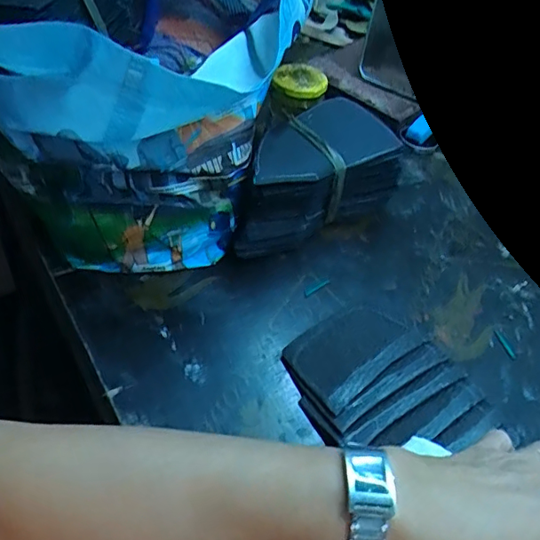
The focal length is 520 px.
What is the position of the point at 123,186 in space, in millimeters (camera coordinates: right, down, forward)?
(-118, -67, 417)

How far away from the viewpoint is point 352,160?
1.559ft

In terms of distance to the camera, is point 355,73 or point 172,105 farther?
point 355,73

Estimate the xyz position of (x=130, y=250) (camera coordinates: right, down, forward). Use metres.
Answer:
(-0.119, -0.016, 0.441)

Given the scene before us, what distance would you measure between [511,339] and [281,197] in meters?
0.233

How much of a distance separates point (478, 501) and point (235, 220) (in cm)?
29.5

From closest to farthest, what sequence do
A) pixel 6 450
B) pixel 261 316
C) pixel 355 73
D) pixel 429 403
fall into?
pixel 6 450, pixel 429 403, pixel 261 316, pixel 355 73

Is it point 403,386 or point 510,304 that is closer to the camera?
point 403,386

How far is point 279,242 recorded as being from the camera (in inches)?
19.15

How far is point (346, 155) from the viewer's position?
1.567 ft

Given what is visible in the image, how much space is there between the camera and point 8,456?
23.1cm

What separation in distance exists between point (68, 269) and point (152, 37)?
9.22 inches

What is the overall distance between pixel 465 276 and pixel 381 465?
0.299 m

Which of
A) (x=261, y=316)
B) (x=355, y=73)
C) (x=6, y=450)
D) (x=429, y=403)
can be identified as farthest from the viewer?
(x=355, y=73)

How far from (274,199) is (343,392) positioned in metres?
0.172

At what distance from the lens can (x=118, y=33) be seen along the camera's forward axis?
0.466 meters

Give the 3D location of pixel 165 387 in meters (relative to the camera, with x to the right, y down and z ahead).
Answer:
(-0.077, 0.087, 0.383)

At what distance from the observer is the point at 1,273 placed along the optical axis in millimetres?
663

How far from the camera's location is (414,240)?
523 mm

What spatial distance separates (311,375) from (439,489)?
0.157 meters

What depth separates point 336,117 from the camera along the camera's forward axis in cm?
49.9

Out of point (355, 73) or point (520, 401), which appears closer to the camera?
point (520, 401)

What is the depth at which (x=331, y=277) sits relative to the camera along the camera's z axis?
477mm
